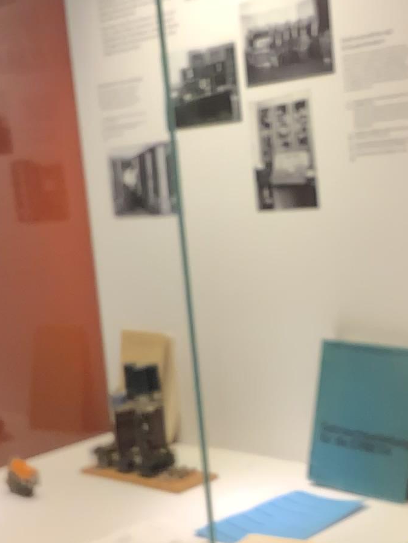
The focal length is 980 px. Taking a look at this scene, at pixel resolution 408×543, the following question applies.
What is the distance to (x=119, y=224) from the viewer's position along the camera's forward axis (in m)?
2.04

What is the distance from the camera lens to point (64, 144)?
2.17m

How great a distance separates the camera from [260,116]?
1.71 metres

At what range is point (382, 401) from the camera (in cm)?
152

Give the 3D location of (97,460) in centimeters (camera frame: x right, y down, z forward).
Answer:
(-20, 35, 183)

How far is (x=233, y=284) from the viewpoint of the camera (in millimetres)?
1810

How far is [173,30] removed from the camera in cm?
182

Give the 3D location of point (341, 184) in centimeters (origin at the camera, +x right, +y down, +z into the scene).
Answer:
(23, -14, 160)

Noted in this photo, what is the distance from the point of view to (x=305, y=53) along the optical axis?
1612mm

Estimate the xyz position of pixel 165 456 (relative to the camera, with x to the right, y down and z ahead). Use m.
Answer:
(-0.07, 0.33, 1.79)

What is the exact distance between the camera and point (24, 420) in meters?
2.43

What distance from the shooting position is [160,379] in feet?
6.41
